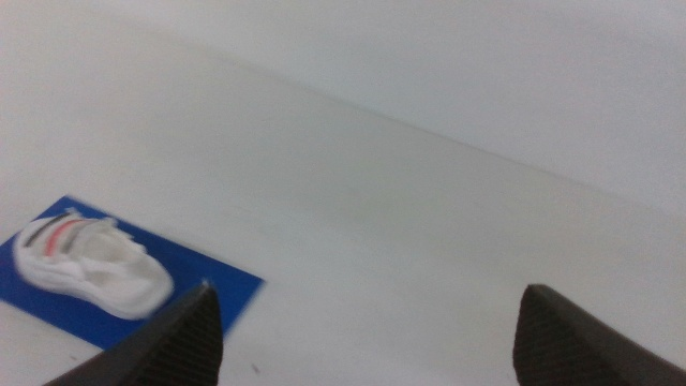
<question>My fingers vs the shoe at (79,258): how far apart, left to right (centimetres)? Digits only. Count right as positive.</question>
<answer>-19.3</answer>
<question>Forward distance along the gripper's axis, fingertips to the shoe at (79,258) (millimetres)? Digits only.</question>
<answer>206</answer>
